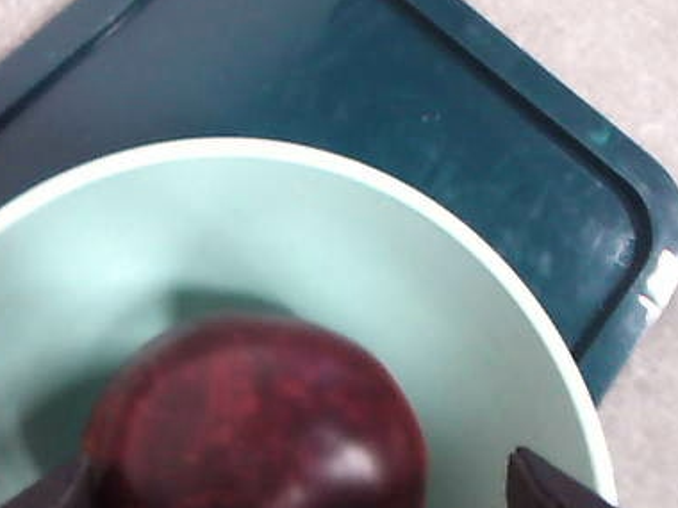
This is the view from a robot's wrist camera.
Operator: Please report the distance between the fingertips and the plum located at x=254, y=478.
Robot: 9 millimetres
